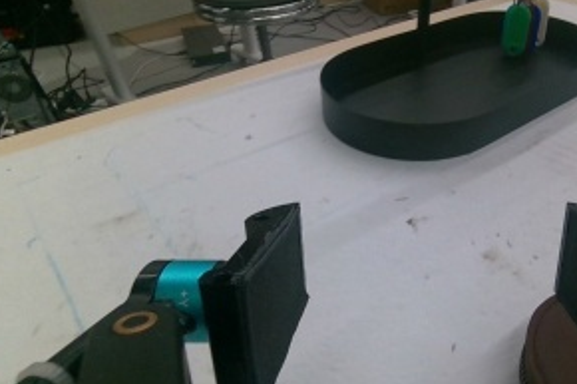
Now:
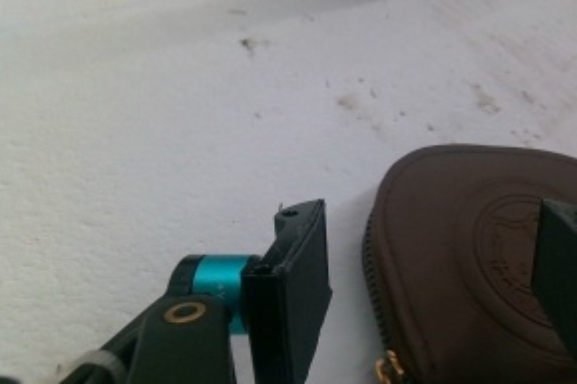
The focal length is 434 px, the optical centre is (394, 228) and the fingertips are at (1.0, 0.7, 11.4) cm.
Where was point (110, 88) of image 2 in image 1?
[331, 273]
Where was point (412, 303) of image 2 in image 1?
out of view
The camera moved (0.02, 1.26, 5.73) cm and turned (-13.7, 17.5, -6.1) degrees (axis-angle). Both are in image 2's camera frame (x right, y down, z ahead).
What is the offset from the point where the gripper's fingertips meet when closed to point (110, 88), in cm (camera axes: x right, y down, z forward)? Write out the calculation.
In image 1: (331, 273)
Lens distortion: small
Without the rotation = (331, 273) rotated by (13.7, -17.5, 6.1) degrees = (184, 152)
Parallax in x = 184 - 110 = 74 px
Pixels from centre = 184 - 394 = -210 px
Depth = (focal length × move right - pixels from centre × move ahead) / parallax = (434 × 0.02 - (-210) × 5.73) / 74 = (8.68 - (-1203.3)) / 74 = 1211.98 / 74 = 16.4 cm
Right of the camera ≈ -10.9 cm
Down from the camera ≈ -5.4 cm
From the fingertips = (right, down, depth) - fingertips = (-10.9, -5.4, 16.4) - (1.0, 0.7, 11.4) = (-11.9, -6.1, 5.0) cm
Is that point where the fingertips would close? no
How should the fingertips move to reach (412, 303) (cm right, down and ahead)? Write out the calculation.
In image 1: out of view, so can't triangulate
Depth ≈ 12.8 cm
Right of the camera = (x - centre x) × depth / focal length = (412 - 394) × 12.8 / 434 = 0.5 cm
Down from the camera = (y - centre y) × depth / focal length = (303 - 228) × 12.8 / 434 = 2.2 cm
From the fingertips = (right, down, depth) - fingertips = (0.5, 2.2, 12.8) - (1.0, 0.7, 11.4) = (-0.5, 1.5, 1.4) cm
Is that point where the fingertips would close? no
